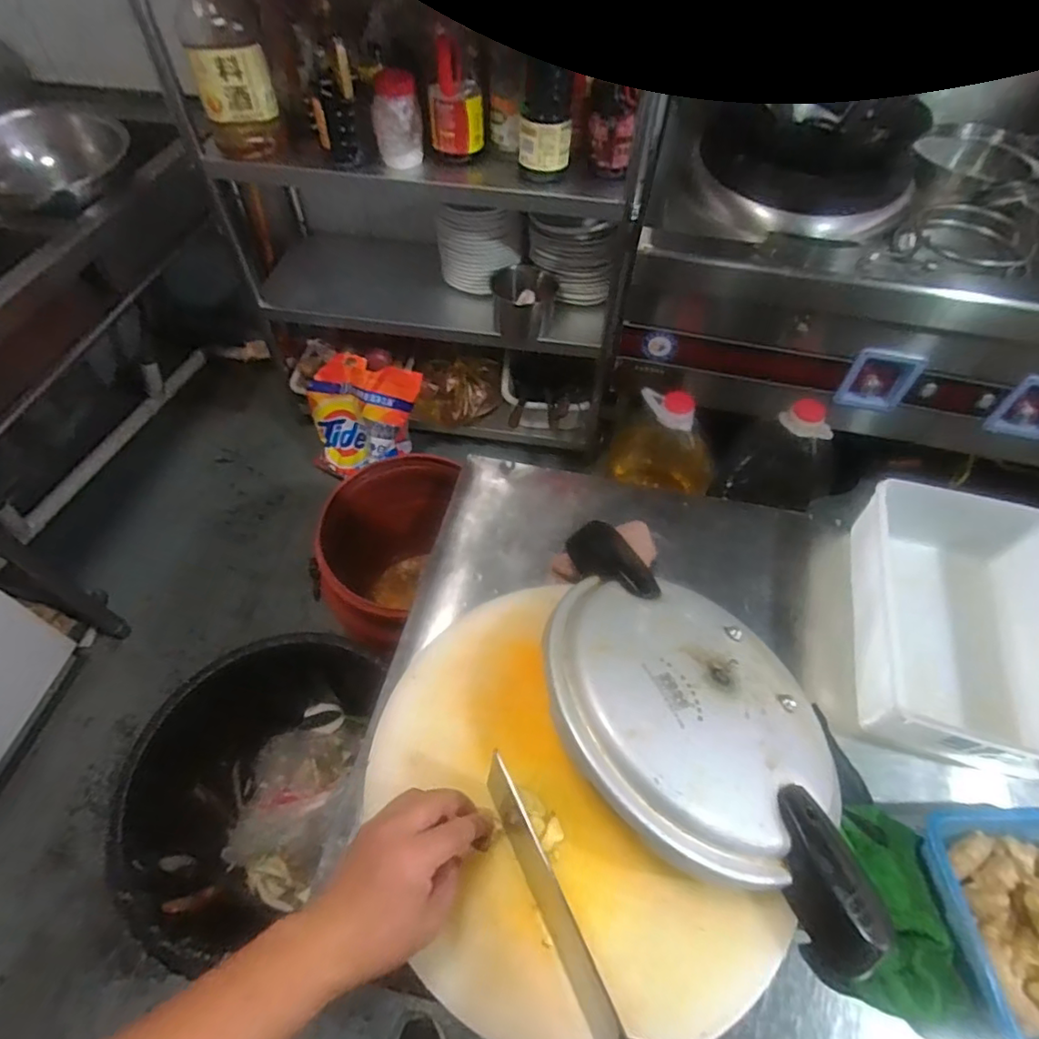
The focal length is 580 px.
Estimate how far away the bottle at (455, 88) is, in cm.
118.4
